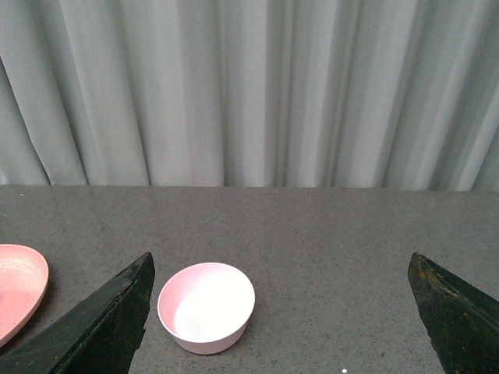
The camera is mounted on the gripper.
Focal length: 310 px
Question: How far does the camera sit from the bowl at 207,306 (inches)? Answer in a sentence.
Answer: The depth of the bowl at 207,306 is 17.2 inches.

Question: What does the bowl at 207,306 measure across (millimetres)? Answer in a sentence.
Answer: From the image, the width of the bowl at 207,306 is estimated at 119 millimetres.

